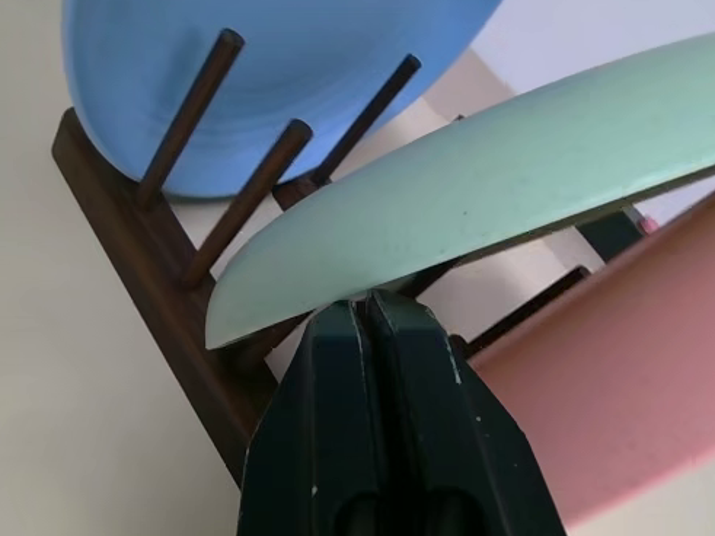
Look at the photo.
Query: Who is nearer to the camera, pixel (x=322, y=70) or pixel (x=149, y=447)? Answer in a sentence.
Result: Looking at pixel (x=322, y=70) and pixel (x=149, y=447), the camera sits closer to pixel (x=149, y=447).
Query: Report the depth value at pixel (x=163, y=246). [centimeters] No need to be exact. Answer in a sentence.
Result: From the lens, pixel (x=163, y=246) is about 21 cm away.
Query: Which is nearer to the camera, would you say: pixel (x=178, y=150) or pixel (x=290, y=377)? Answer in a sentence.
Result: Of pixel (x=178, y=150) and pixel (x=290, y=377), nearest the camera position is pixel (x=290, y=377).
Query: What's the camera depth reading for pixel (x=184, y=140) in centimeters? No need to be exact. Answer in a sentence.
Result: The camera is separated from pixel (x=184, y=140) by 20 cm.
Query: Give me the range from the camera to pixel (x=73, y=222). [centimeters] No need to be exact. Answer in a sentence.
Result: Pixel (x=73, y=222) appears at a camera distance of 21 cm.
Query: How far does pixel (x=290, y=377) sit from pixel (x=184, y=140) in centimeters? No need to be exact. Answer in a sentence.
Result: As the crow flies, pixel (x=184, y=140) to pixel (x=290, y=377) is 15 cm.
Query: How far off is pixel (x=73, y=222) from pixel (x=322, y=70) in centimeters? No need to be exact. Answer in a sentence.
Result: Between pixel (x=322, y=70) and pixel (x=73, y=222), the distance is 13 cm.
